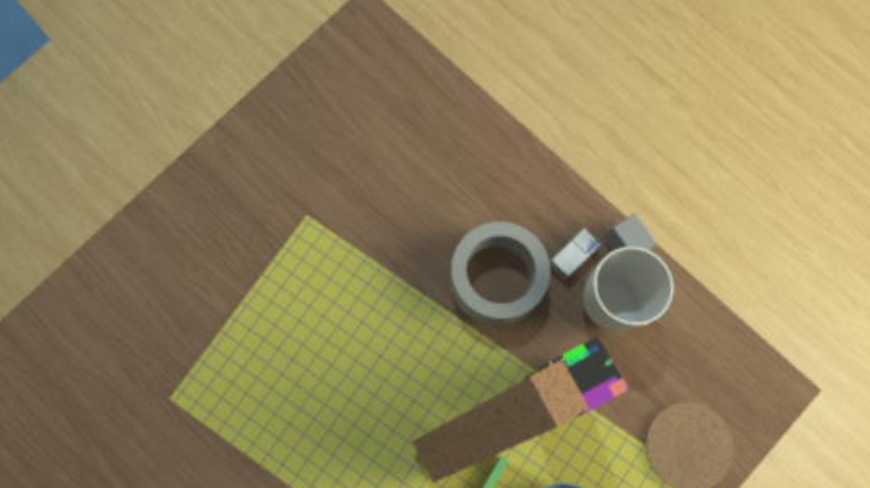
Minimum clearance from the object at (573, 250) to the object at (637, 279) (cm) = 2
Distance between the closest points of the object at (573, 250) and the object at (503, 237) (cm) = 1
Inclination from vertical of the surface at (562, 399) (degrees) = 58
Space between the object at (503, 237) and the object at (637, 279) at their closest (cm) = 4
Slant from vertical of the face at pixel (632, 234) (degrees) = 89
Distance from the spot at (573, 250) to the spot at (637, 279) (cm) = 8
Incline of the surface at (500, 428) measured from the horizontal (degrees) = 58
